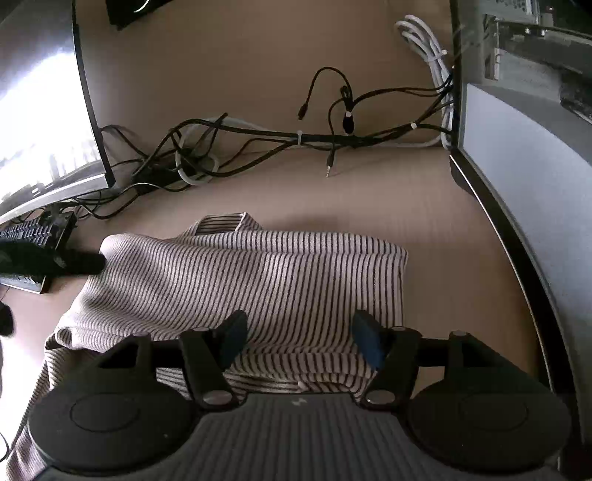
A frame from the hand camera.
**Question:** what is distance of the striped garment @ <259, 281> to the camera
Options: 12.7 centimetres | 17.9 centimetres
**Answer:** 17.9 centimetres

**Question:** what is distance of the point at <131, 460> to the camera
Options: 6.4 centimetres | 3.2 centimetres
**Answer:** 3.2 centimetres

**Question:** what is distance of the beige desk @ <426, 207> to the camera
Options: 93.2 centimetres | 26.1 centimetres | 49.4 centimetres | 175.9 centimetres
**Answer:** 26.1 centimetres

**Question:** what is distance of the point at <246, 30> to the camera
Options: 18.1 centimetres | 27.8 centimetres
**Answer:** 27.8 centimetres

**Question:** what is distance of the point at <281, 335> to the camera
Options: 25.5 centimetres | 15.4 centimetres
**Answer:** 15.4 centimetres

